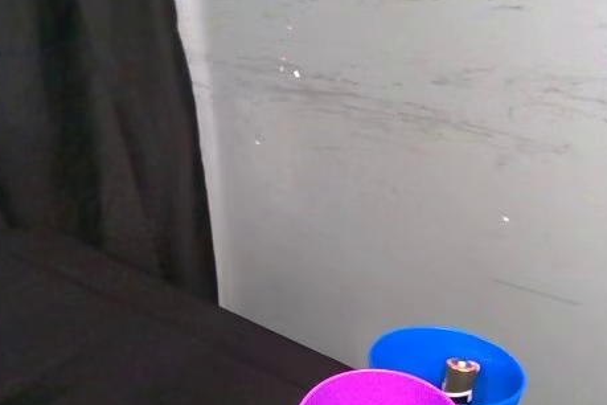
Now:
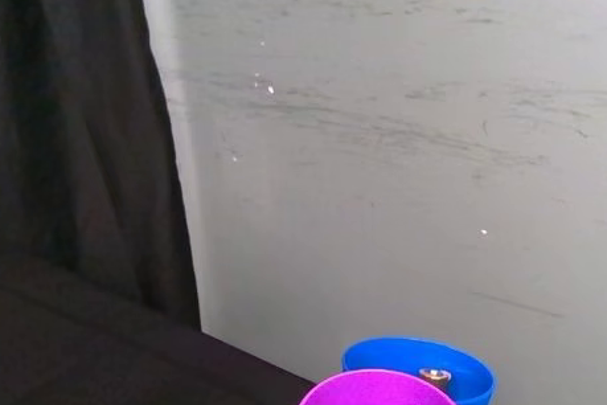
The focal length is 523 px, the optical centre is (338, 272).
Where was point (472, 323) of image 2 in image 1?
[490, 310]
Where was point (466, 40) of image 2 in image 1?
[495, 27]
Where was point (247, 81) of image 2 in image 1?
[273, 65]
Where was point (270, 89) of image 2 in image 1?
[296, 73]
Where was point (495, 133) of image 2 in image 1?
[520, 120]
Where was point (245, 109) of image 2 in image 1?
[270, 93]
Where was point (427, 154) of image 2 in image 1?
[452, 140]
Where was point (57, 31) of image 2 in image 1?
[88, 11]
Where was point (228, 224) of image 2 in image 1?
[249, 207]
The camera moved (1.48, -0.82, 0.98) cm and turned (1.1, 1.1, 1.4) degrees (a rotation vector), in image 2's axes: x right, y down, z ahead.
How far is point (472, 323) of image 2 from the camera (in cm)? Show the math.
Same point in image 1: (490, 310)
Lens distortion: small
Without the rotation = (490, 310) rotated by (-1.1, -1.1, -1.4) degrees = (480, 316)
Disparity in x = 480 - 472 = 8 px, too small to triangulate
Depth by eye ≈ 70.7 cm
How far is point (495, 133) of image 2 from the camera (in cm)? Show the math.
Same point in image 1: (520, 120)
Lens distortion: small
Without the rotation = (520, 120) rotated by (-1.1, -1.1, -1.4) degrees = (504, 128)
Disparity in x = 504 - 495 = 9 px, too small to triangulate
Depth by eye ≈ 57.6 cm
